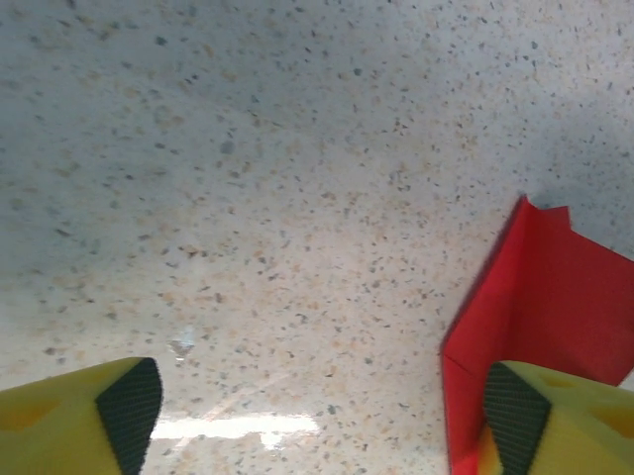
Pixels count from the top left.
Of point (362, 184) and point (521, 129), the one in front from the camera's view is point (362, 184).
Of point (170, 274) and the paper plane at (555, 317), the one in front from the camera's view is point (170, 274).
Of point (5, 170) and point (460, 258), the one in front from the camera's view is point (5, 170).
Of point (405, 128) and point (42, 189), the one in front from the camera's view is point (42, 189).
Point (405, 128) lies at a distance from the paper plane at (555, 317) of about 0.122 meters.
